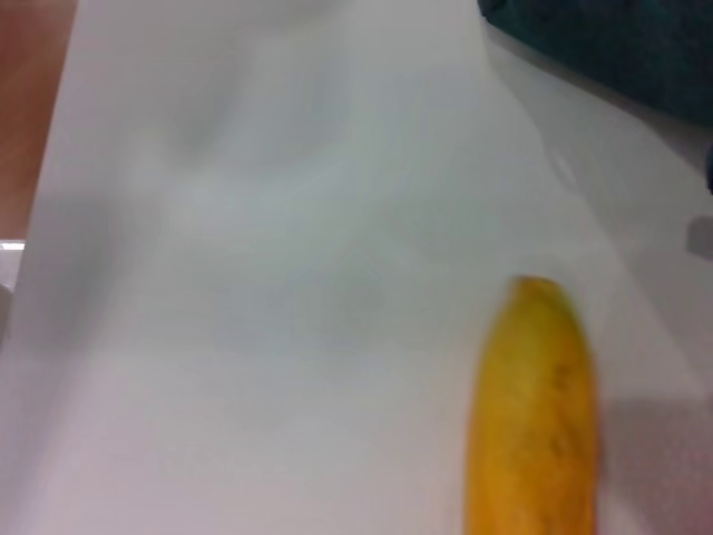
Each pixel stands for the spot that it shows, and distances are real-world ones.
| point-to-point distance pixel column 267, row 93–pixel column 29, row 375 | 128 mm |
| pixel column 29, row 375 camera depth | 224 mm |
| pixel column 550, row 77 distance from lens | 247 mm |
